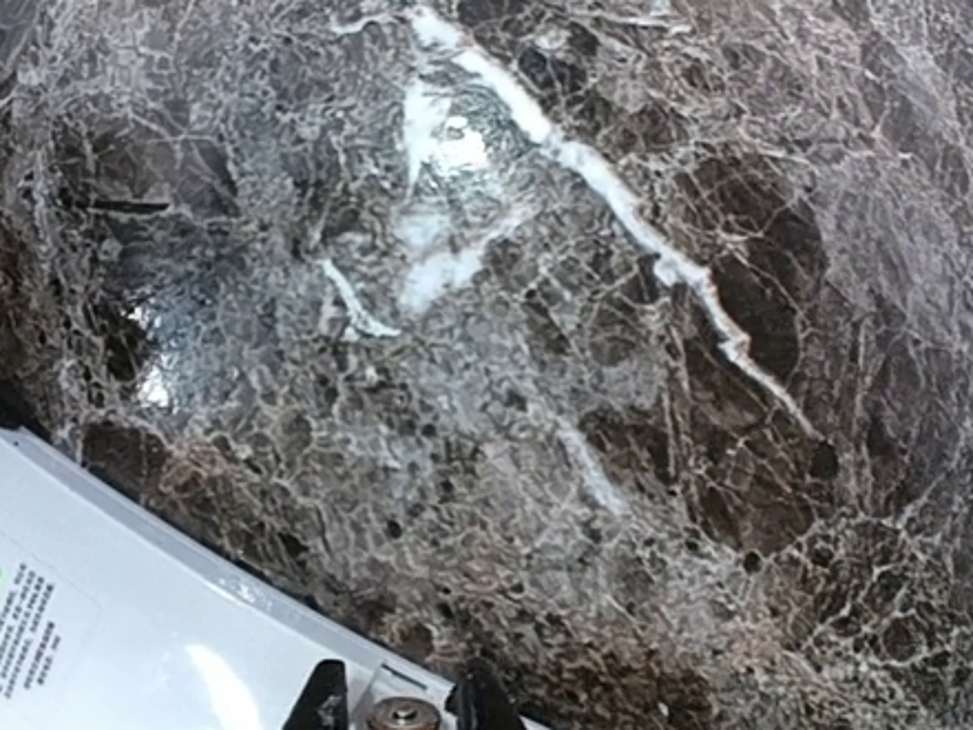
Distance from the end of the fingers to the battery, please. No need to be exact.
17 millimeters.
